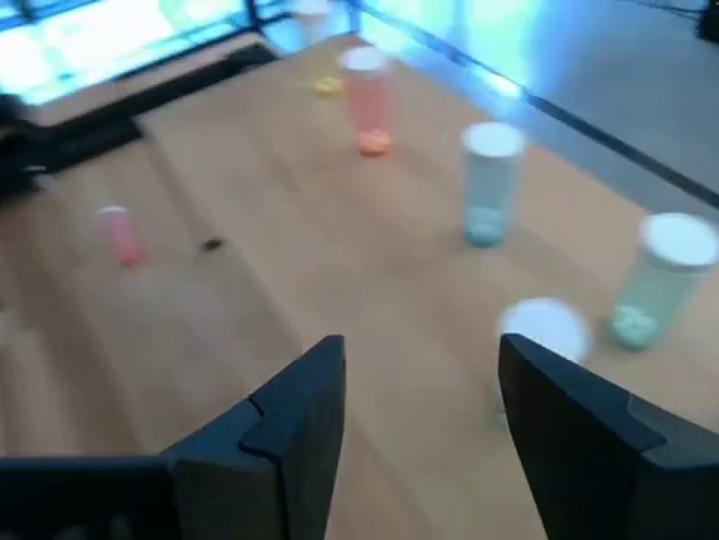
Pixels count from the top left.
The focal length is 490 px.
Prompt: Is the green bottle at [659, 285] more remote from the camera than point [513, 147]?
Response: No.

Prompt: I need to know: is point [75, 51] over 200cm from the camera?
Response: Yes.

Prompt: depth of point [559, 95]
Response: Approximately 205.8cm.

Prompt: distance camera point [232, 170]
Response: Approximately 31.9cm.

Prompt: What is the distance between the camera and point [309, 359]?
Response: Approximately 9.2cm.

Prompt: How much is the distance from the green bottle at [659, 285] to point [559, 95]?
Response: Approximately 217.1cm.

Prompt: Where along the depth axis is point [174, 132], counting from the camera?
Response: Approximately 35.4cm.

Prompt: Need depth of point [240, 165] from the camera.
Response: Approximately 32.2cm.

